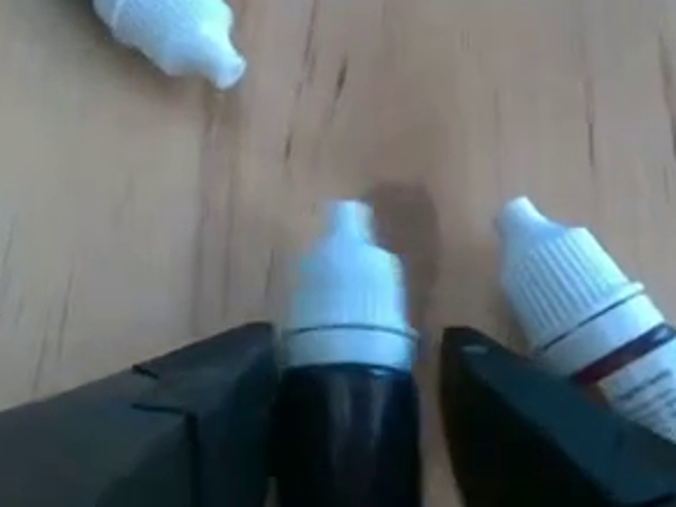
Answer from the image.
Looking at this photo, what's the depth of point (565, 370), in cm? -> 9.1 centimetres.
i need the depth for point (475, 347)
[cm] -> 9.8 centimetres.
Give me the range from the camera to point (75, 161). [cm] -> 10.7 centimetres.
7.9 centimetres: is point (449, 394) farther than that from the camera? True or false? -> True.
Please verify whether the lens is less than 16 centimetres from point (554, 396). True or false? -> True.
